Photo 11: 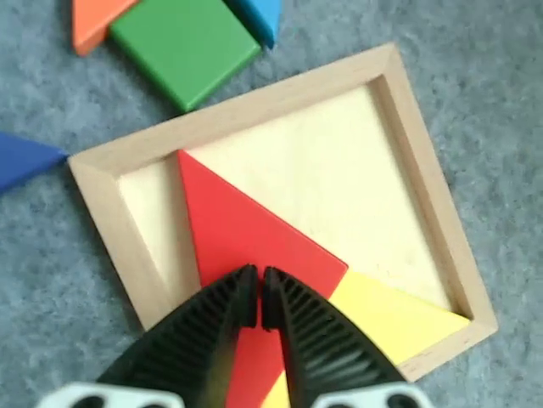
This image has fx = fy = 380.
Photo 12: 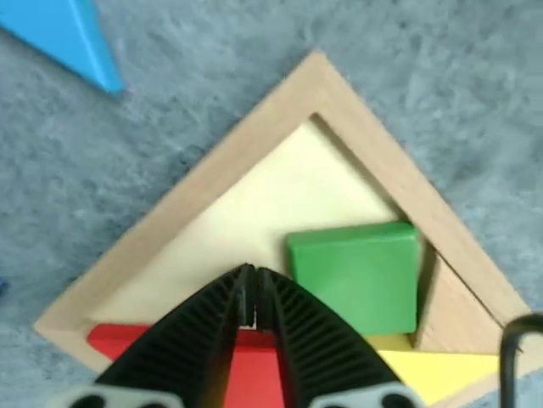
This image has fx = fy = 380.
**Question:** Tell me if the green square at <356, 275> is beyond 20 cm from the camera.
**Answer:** Nope

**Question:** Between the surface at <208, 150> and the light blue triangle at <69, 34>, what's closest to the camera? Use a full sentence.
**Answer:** Measured from the camera, the closer of the surface at <208, 150> and the light blue triangle at <69, 34> is the light blue triangle at <69, 34>.

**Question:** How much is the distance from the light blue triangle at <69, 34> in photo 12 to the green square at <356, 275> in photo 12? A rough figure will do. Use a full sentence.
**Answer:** The light blue triangle at <69, 34> in photo 12 and the green square at <356, 275> in photo 12 are 9 cm apart.

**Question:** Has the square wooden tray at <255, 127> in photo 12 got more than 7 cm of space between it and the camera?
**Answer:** Yep

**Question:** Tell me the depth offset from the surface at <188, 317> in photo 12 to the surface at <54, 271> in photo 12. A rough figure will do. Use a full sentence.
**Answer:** The surface at <54, 271> in photo 12 is more remote from the camera than the surface at <188, 317> in photo 12 by 3 cm.

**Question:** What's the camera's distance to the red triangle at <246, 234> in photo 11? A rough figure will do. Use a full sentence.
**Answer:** The depth of the red triangle at <246, 234> in photo 11 is 13 cm.

